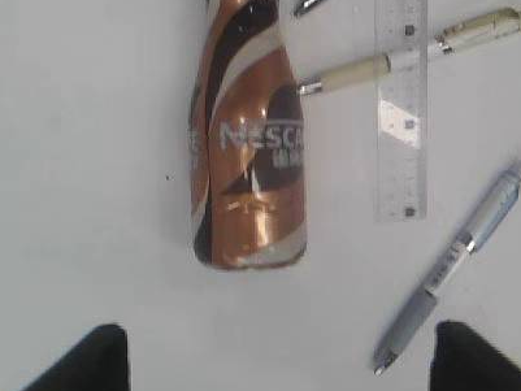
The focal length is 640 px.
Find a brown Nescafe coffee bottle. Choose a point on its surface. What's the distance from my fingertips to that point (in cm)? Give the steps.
Where the fingertips would meet: at (282, 369), depth ≈ 12.0 cm
Brown Nescafe coffee bottle: at (247, 118), depth ≈ 29.1 cm
Ahead = object depth − fingertip depth = 29.1 − 12.0 = 17.1 cm
Right of the fingertips ≈ -1.3 cm
Down from the fingertips ≈ -6.9 cm
Distance = √(ahead² + right² + down²) = √(17.1² + (-1.3)² + (-6.9)²) = 18.5 cm
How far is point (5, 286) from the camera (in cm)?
33.5
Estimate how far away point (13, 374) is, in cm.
34.0
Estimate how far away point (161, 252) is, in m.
0.345
